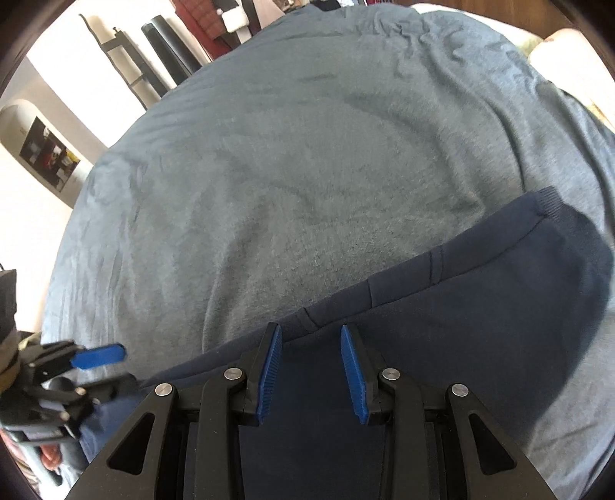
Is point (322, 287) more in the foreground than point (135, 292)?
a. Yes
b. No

a.

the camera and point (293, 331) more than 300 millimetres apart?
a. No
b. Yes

a.

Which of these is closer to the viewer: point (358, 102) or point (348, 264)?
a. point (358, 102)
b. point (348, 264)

b.

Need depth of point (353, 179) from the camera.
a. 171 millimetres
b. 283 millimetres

a.

